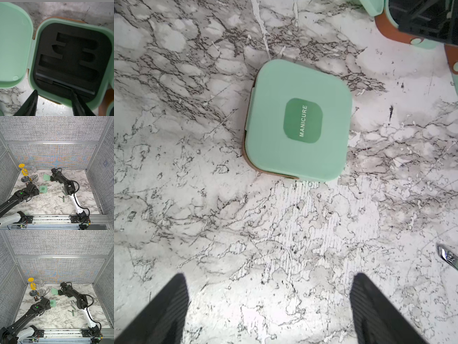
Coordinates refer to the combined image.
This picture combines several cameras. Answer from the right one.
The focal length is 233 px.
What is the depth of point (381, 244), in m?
0.27
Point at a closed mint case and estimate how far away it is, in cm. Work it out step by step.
Location: (297, 121)
Edges: (289, 176), (309, 68)
Size in the image = √((309 - 289)² + (176 - 68)²) = 110 px
Actual size ≈ 10.5 cm
Distance from the camera = focal length · actual size / size in the image = 233 · 10.5 / 110 = 22.2 cm
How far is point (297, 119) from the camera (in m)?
0.23
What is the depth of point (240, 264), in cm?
22.9
